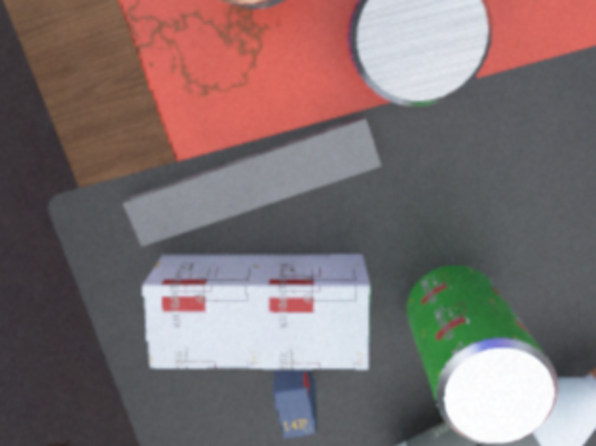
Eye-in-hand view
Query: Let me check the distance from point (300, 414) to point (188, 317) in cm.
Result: roughly 10.0 cm
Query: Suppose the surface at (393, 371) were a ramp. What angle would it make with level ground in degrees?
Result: roughly 0 degrees
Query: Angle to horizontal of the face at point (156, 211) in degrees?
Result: roughly 0 degrees
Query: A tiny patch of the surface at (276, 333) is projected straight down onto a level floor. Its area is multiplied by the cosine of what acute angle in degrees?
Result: roughly 0 degrees
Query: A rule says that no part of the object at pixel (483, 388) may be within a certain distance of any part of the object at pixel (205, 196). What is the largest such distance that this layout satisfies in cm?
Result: roughly 8.8 cm
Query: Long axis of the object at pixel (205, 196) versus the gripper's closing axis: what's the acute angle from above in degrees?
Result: roughly 20 degrees
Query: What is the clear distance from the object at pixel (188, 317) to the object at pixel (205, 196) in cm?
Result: roughly 1.5 cm
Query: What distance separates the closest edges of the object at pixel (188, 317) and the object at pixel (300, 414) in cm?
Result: roughly 1.2 cm
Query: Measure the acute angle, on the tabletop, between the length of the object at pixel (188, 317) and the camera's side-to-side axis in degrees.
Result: roughly 1 degree
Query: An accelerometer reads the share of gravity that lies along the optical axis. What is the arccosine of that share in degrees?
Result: roughly 17 degrees
